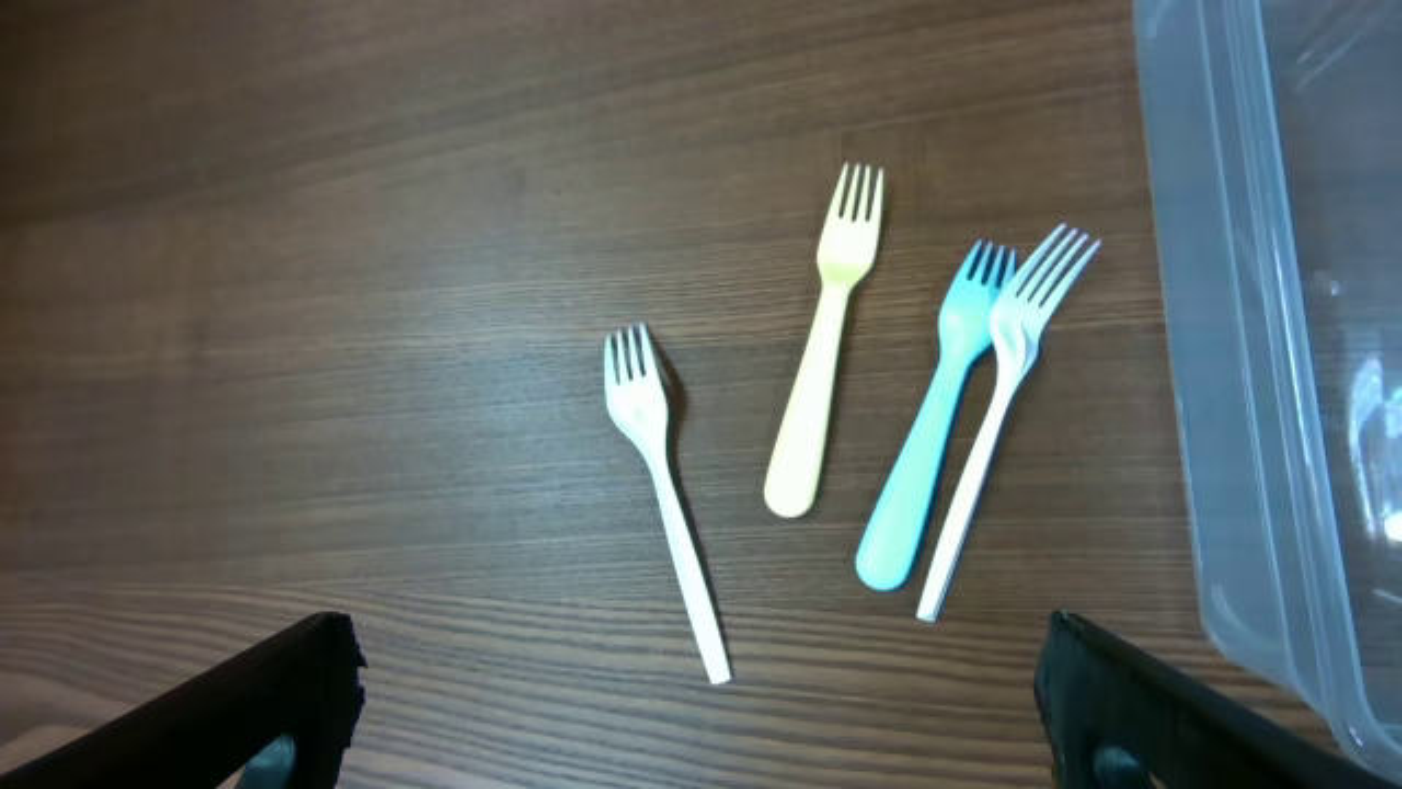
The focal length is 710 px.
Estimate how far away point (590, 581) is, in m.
0.333
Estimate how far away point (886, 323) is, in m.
0.320
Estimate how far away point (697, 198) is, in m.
0.352
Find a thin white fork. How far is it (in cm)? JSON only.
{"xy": [1030, 299], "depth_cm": 29.7}
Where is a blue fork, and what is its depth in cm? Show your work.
Location: (888, 546)
Opposite edges: (874, 589), (993, 247)
Apparent span = √((993 - 874)² + (589 - 247)²) = 362 px
Physical span ≈ 15.8 cm
Distance = focal length · physical span / apparent span = 710 · 15.8 / 362 = 31.0 cm
